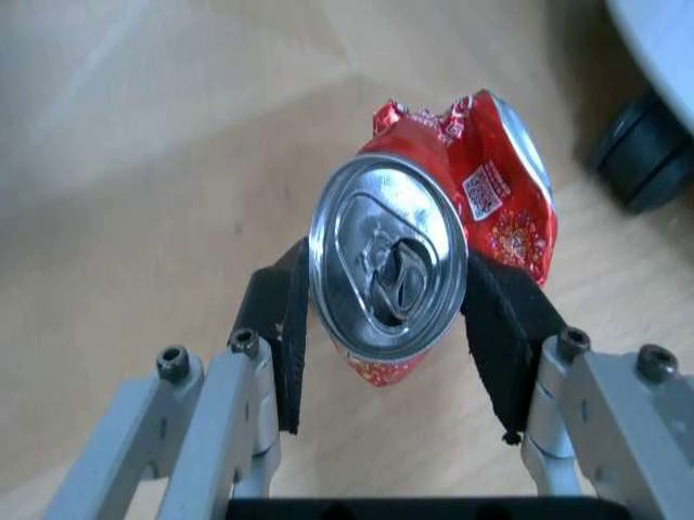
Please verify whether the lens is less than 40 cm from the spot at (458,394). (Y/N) Y.
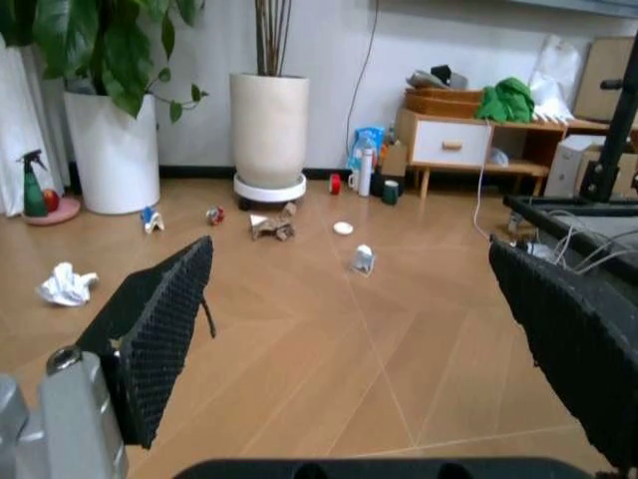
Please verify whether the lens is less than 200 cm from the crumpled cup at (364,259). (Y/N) Y.
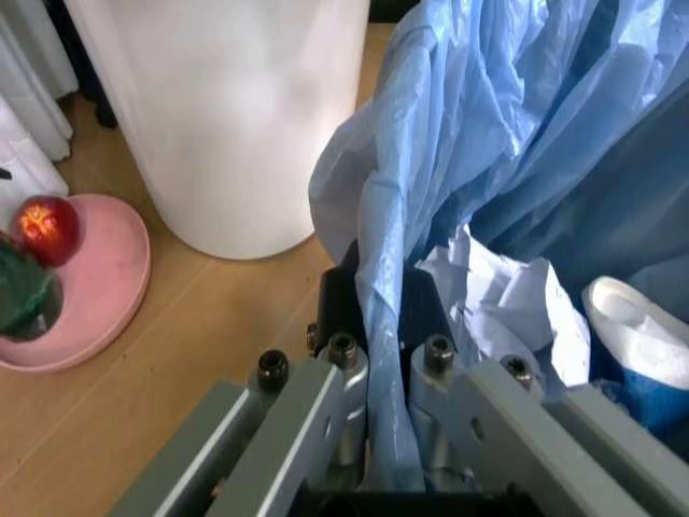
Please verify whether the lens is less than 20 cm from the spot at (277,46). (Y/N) N.
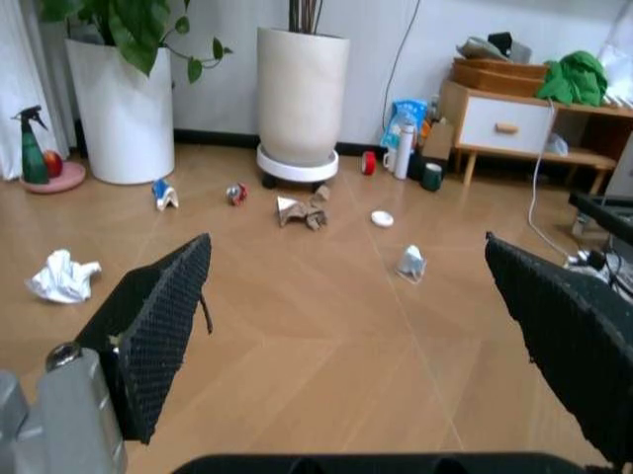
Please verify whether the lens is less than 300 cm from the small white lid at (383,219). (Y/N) Y.
